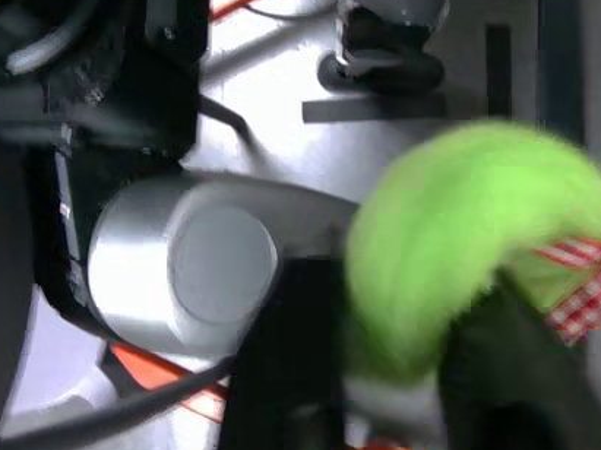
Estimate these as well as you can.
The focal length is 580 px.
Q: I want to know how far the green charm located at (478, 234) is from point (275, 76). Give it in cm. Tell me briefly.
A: The distance from the green charm located at (478, 234) to point (275, 76) is 110.2 cm.
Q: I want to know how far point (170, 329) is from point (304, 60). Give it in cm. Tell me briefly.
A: The distance from point (170, 329) to point (304, 60) is 96.7 cm.
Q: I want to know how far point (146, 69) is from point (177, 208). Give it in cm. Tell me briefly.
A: The distance from point (146, 69) to point (177, 208) is 5.2 cm.
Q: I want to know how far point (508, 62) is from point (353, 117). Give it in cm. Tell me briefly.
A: The distance from point (508, 62) to point (353, 117) is 31.0 cm.
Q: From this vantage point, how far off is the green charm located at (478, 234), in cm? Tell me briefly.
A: From the viewpoint of this photo, the green charm located at (478, 234) is 7.0 cm away.
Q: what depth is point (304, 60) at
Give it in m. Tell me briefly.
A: The z-distance from the camera to point (304, 60) is 1.116 m.
